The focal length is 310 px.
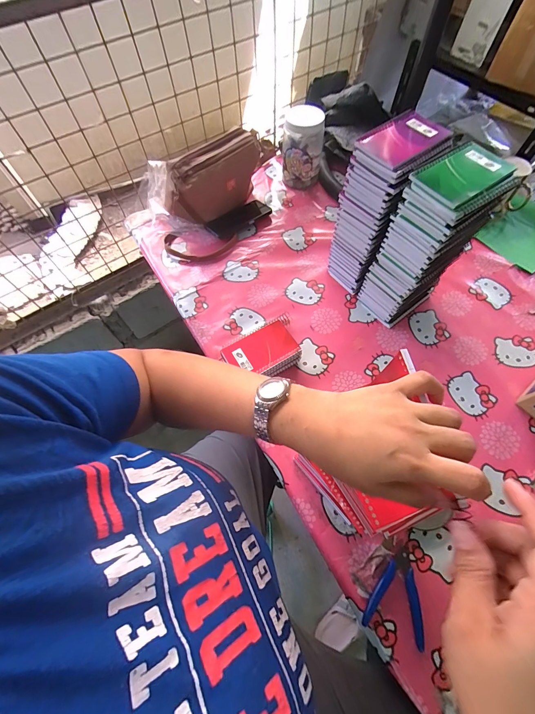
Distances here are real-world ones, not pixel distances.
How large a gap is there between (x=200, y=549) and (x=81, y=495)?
9.7 cm

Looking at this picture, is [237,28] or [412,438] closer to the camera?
[412,438]

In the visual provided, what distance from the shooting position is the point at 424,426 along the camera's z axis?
229 mm

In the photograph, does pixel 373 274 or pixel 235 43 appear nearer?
pixel 373 274

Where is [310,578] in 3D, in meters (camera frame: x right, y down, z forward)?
(0.147, 0.746, 1.037)

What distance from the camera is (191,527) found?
236 millimetres

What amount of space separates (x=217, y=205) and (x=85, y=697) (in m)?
0.85

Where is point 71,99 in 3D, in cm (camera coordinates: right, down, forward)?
(-38.0, -49.8, 59.5)

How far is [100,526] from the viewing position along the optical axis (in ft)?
0.63

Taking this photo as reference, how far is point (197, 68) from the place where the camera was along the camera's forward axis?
694mm

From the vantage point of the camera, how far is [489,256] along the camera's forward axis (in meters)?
0.71

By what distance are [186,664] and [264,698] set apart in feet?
0.21

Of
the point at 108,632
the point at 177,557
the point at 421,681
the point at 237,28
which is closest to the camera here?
the point at 108,632

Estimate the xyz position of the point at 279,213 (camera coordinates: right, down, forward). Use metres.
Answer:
(0.033, -0.382, 0.816)

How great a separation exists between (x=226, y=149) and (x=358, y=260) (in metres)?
0.41

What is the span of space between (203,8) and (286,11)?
0.21 meters

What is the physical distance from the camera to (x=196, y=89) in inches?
28.35

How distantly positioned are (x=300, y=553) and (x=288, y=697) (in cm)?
97.6

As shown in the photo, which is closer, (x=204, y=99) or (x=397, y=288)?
(x=397, y=288)

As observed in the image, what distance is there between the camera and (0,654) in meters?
0.13

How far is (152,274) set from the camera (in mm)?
962

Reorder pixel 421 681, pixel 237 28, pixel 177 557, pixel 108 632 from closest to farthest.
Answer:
pixel 108 632
pixel 177 557
pixel 421 681
pixel 237 28

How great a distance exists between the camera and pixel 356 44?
2.795 ft
